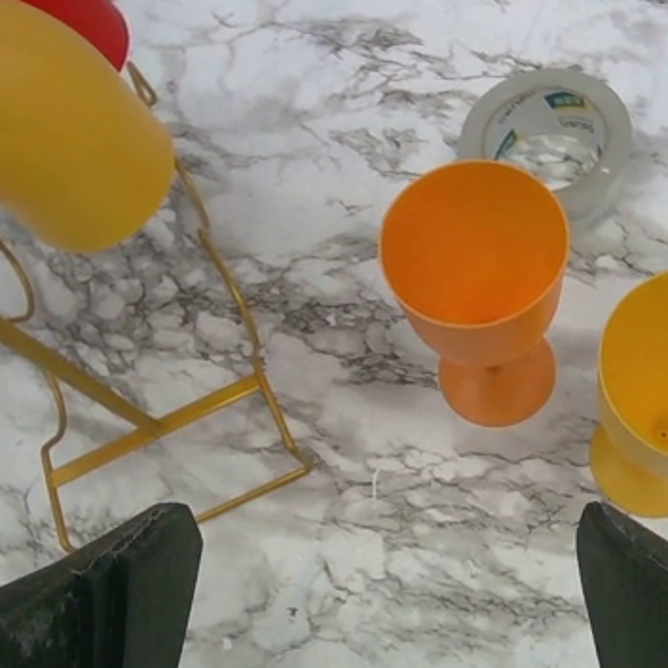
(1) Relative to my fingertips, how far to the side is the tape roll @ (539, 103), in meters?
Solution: 0.094 m right
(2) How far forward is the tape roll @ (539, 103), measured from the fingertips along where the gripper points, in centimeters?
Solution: 40.3 cm
